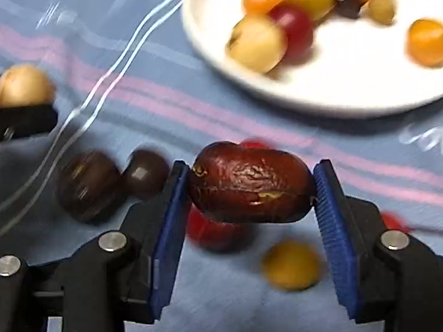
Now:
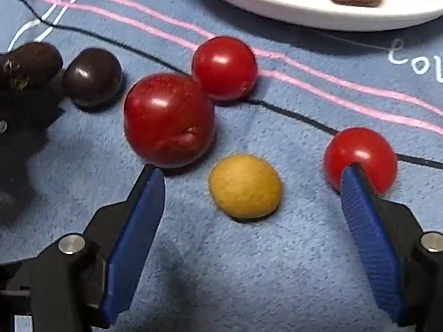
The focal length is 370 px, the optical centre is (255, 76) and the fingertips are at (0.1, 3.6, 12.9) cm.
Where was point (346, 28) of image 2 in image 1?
[364, 115]
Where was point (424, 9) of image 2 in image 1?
[434, 93]
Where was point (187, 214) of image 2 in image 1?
[219, 283]
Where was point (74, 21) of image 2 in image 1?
[115, 111]
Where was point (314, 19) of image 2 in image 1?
[336, 110]
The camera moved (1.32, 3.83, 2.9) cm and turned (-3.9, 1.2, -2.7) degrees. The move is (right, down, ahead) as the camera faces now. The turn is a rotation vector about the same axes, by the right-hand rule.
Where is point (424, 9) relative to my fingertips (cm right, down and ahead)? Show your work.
In image 1: (434, 93)
Lens distortion: too large to triangulate
Estimated depth ≈ 18.5 cm
Right of the camera ≈ 9.2 cm
Down from the camera ≈ -3.7 cm
From the fingertips = (right, down, depth) - fingertips = (9.2, -3.7, 18.5) - (0.1, 3.6, 12.9) = (9.1, -7.3, 5.6) cm
Between the fingers? no
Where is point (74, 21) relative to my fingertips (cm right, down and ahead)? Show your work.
In image 1: (115, 111)
Lens distortion: too large to triangulate
Estimated depth ≈ 22.0 cm
Right of the camera ≈ -11.9 cm
Down from the camera ≈ -3.6 cm
From the fingertips = (right, down, depth) - fingertips = (-11.9, -3.6, 22.0) - (0.1, 3.6, 12.9) = (-12.0, -7.2, 9.1) cm
Between the fingers? no
